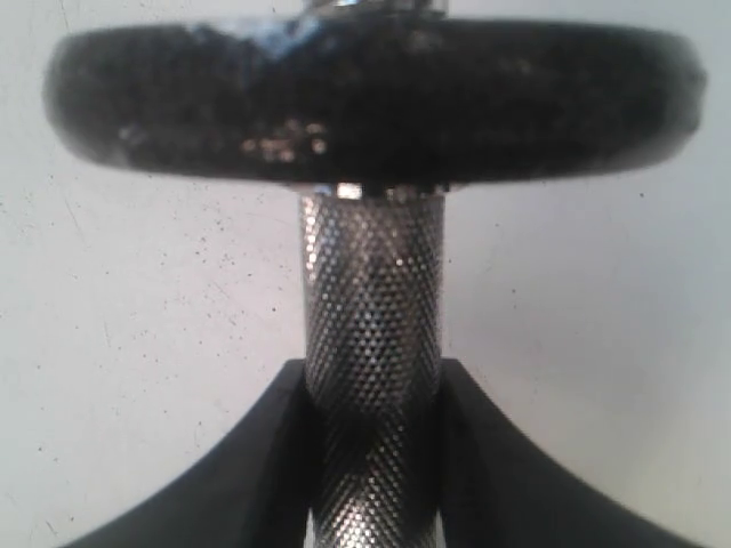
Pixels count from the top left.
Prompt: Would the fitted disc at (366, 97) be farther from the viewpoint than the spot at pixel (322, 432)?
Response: nope

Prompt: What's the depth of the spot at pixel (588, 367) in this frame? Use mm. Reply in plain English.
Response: Its depth is about 151 millimeters.

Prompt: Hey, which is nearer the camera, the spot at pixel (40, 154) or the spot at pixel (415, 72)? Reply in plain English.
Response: That's the spot at pixel (415, 72).

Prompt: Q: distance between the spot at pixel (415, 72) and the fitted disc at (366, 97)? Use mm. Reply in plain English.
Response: Somewhere around 6 millimeters.

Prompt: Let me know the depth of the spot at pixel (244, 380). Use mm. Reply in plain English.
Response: Looks like 173 millimeters.

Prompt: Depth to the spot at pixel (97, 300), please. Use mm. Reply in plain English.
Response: Around 187 millimeters.

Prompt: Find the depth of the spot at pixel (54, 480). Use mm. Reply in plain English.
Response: The depth is 198 millimeters.

